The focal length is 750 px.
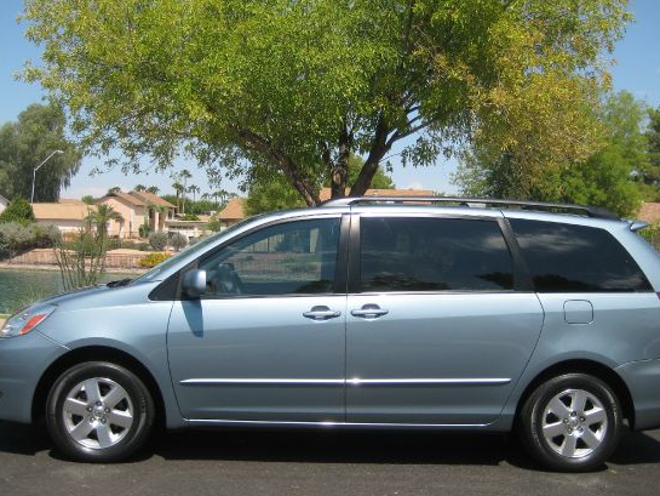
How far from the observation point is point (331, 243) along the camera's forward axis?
5.37m

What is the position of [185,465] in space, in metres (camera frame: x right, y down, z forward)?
(-1.01, 1.52, 5.33)

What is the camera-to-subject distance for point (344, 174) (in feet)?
50.0

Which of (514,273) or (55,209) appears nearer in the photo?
(514,273)

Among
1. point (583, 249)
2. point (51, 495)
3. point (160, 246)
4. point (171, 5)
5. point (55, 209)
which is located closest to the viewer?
point (51, 495)

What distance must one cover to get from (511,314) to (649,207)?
210ft

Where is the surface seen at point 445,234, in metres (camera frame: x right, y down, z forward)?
(0.84, -0.10, 5.46)

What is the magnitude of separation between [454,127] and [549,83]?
9.04 feet

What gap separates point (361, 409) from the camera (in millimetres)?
5188

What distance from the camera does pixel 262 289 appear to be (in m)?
5.34

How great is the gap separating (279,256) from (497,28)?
28.8 feet

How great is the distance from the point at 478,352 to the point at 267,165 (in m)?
12.0

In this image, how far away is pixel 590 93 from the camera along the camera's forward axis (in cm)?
1468

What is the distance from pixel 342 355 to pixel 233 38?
9380 mm

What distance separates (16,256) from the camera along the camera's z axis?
45566 millimetres

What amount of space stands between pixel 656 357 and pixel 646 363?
0.10 m

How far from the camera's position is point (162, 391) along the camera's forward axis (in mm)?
5186

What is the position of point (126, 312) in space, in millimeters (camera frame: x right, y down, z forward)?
(-1395, 440, 5195)

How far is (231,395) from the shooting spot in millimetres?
5181

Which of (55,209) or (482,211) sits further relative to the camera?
(55,209)

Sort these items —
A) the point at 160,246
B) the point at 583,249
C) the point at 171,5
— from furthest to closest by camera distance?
1. the point at 160,246
2. the point at 171,5
3. the point at 583,249

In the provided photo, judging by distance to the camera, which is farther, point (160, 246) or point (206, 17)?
point (160, 246)

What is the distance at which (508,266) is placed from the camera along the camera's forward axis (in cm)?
542
